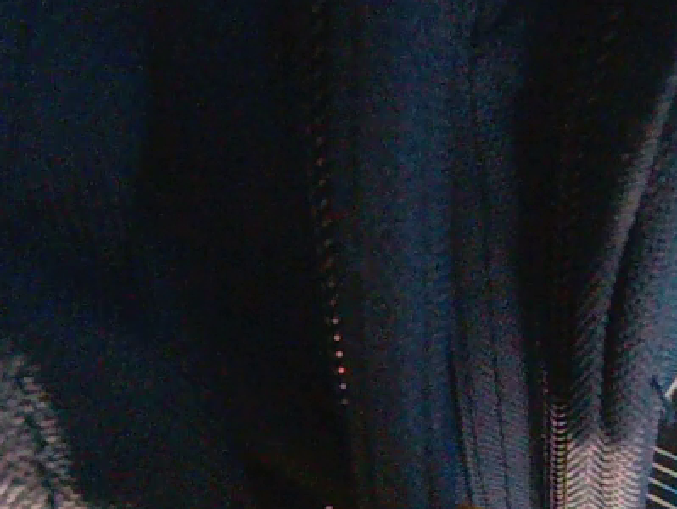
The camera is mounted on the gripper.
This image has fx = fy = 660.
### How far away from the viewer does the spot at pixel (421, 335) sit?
Maybe 61 mm.

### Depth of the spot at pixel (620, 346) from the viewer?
Approximately 89 mm.

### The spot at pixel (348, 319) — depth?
About 62 mm.

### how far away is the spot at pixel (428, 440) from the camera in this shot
It's about 62 mm away.

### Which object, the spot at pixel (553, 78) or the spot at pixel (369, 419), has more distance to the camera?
The spot at pixel (553, 78) is further.

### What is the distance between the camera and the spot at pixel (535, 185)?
Roughly 89 mm from the viewpoint.

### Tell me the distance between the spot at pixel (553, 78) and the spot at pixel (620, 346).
~38 mm

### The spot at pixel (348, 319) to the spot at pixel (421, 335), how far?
roughly 7 mm

